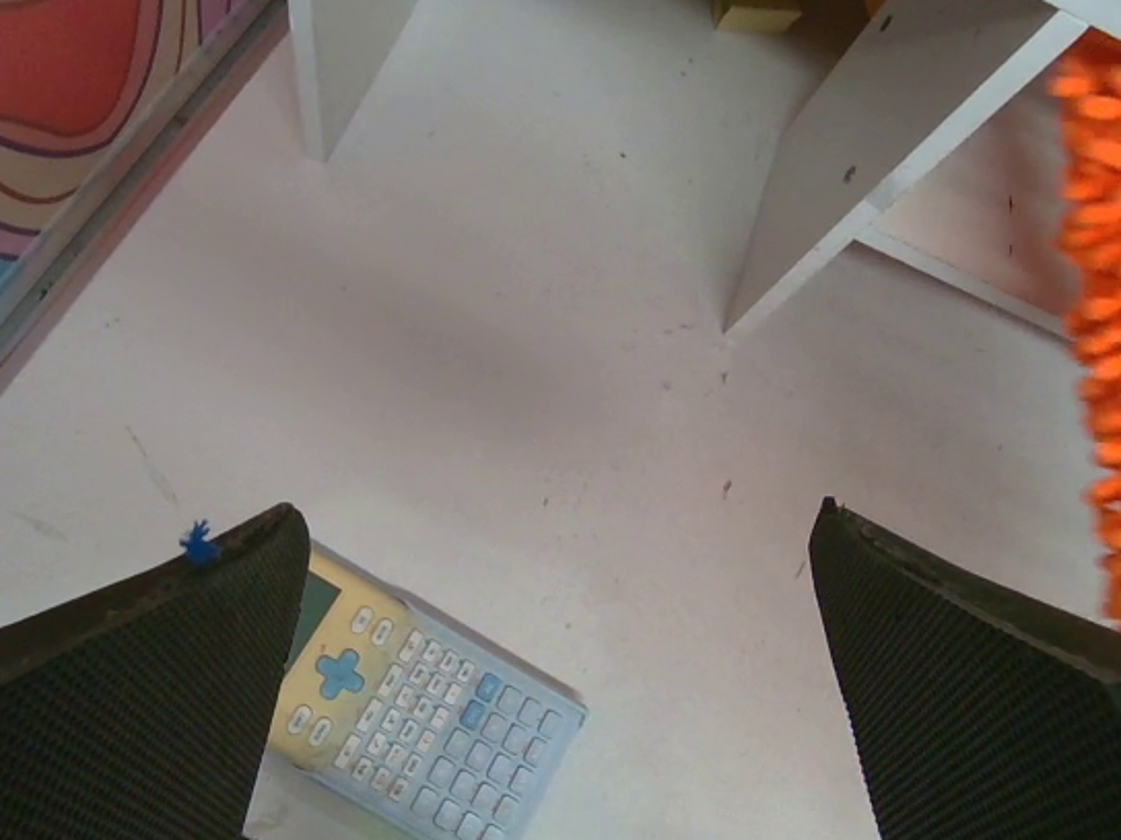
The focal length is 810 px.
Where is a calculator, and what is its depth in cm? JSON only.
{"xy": [417, 719], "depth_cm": 34.2}
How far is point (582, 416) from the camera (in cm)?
41.7
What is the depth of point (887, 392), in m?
0.466
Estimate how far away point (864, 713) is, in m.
0.121
